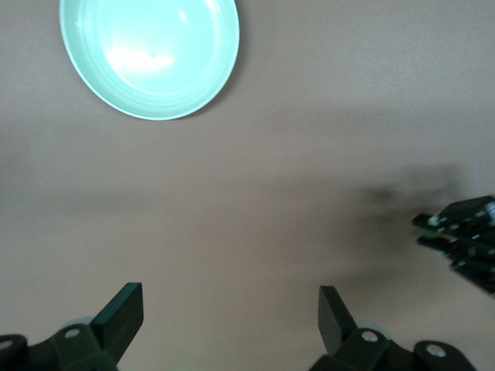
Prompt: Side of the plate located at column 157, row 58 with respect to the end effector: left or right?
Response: left

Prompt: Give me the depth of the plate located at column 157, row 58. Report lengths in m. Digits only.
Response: 0.366

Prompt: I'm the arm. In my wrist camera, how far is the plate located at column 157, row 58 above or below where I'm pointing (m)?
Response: 0.204 up

